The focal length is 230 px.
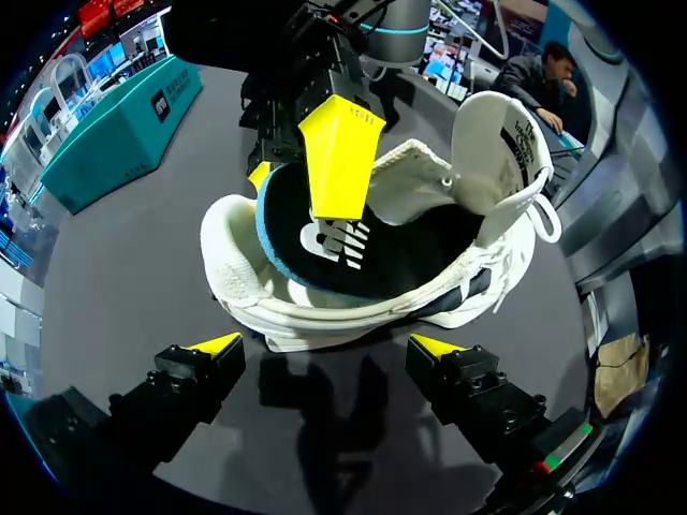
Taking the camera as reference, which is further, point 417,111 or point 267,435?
point 417,111

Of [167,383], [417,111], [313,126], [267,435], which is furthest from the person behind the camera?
[417,111]

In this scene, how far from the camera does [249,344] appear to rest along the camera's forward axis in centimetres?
16.9

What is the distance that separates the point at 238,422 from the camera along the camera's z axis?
139 mm

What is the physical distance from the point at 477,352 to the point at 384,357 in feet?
0.363

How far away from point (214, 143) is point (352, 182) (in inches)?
12.63

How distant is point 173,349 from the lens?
0.062 m

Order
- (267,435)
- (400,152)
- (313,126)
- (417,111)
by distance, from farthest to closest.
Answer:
(417,111) → (267,435) → (400,152) → (313,126)

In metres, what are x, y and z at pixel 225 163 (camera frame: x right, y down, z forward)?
(-0.148, -0.125, 0.259)

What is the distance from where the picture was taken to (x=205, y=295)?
7.28 inches

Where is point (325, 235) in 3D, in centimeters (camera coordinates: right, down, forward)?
(-0.6, -1.1, 11.4)

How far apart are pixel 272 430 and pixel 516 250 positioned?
0.247 meters

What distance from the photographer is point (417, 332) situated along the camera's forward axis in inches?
7.04

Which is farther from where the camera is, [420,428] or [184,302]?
[184,302]

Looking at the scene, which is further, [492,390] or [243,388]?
[243,388]

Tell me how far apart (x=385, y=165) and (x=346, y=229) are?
4.2 cm

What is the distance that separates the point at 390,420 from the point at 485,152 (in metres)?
0.198

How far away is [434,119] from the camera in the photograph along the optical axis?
1.086ft

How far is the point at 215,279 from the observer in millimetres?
83

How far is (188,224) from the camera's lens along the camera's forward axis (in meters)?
0.217

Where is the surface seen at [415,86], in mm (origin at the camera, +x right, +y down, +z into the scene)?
(190, -410, 407)

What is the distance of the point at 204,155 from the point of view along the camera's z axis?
0.270 m

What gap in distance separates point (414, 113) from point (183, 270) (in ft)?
1.413
